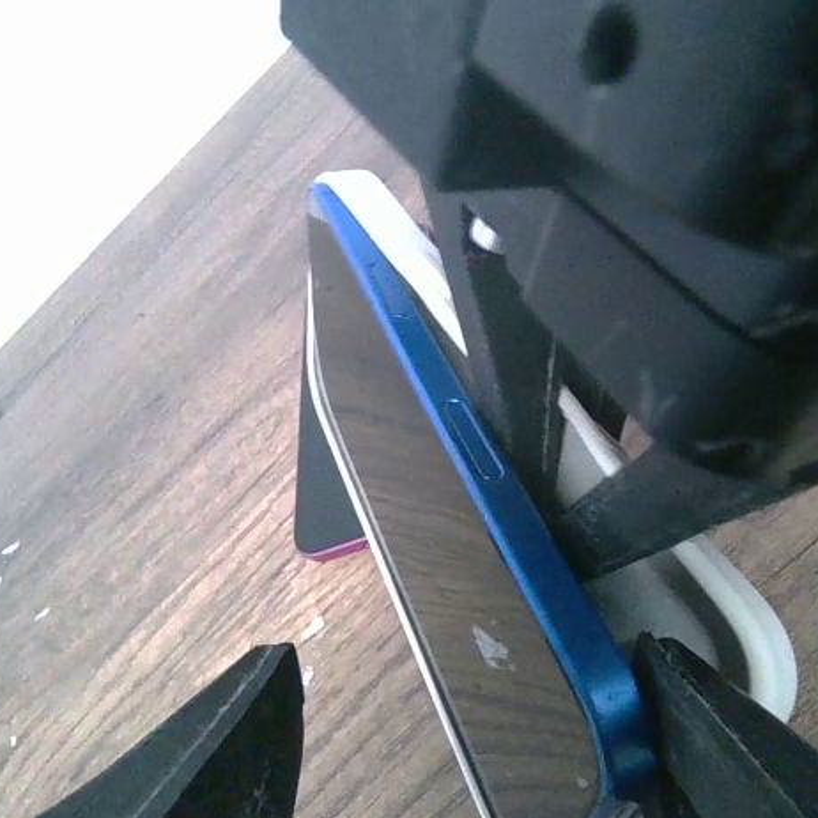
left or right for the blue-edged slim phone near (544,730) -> right
